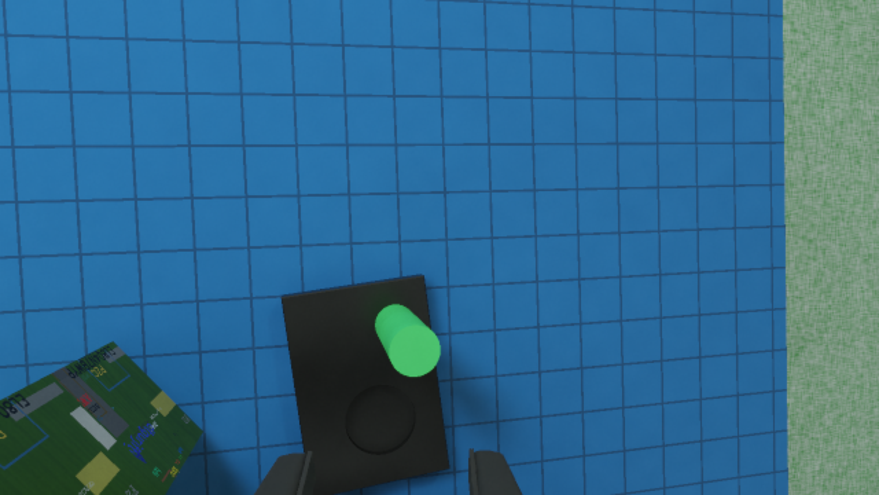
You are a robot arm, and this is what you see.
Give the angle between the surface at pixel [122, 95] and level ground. 0°
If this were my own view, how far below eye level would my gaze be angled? 78°
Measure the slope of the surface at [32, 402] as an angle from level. 90°
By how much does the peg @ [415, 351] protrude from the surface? 0.050 m
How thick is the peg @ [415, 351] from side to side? 0.016 m
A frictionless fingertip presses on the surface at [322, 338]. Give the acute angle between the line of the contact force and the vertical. 0°
